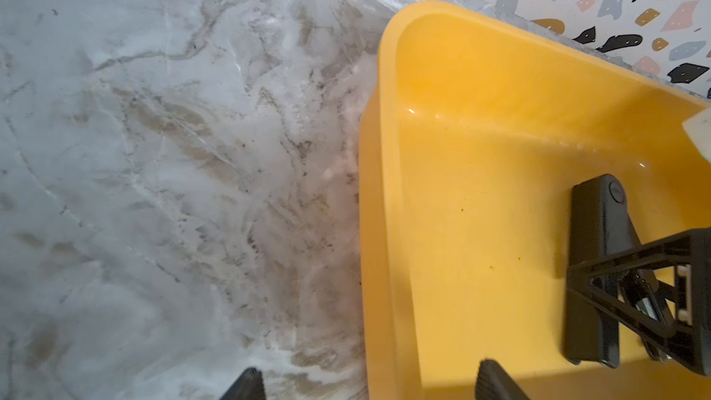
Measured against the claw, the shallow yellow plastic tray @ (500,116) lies right.
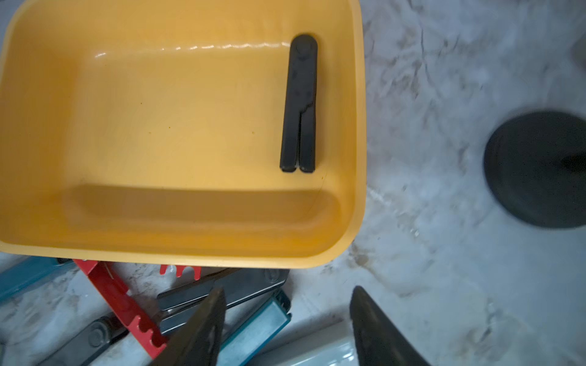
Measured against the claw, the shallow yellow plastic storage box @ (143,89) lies left.
